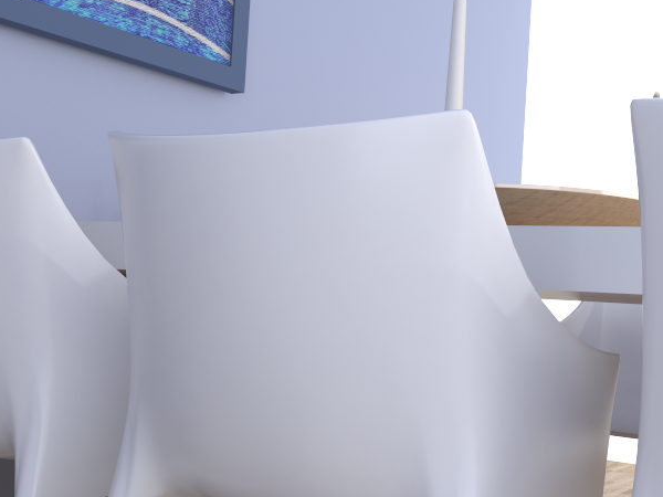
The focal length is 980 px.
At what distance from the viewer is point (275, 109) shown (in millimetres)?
3058

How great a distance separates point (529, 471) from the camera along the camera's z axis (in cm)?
88

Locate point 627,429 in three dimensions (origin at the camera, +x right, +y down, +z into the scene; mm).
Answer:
(591, 362, 1909)

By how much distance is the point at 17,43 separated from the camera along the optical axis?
2338mm

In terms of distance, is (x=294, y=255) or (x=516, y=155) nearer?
(x=294, y=255)

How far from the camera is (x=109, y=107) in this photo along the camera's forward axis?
2.55 meters

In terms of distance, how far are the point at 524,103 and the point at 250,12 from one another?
6.02ft

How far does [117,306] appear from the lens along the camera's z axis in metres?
1.25

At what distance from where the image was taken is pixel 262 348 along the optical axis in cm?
88

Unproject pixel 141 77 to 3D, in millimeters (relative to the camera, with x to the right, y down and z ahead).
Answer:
(-492, -445, 2635)

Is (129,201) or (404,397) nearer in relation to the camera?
(404,397)

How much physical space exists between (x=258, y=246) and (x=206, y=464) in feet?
0.80

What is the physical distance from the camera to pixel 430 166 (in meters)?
0.81

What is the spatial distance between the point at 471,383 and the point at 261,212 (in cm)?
23

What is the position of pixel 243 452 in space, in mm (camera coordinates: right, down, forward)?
(-82, 192, 927)

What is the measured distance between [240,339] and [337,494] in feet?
0.54

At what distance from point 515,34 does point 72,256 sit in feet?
11.4

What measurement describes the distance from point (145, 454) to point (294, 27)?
2.26 meters

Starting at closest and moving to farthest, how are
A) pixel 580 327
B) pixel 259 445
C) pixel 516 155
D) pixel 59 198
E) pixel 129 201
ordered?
pixel 259 445, pixel 129 201, pixel 59 198, pixel 580 327, pixel 516 155

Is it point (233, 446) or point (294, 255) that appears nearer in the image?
point (294, 255)

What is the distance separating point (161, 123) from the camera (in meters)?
2.69

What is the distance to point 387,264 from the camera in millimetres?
826

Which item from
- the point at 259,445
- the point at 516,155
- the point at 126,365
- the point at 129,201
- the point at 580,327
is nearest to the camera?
the point at 259,445
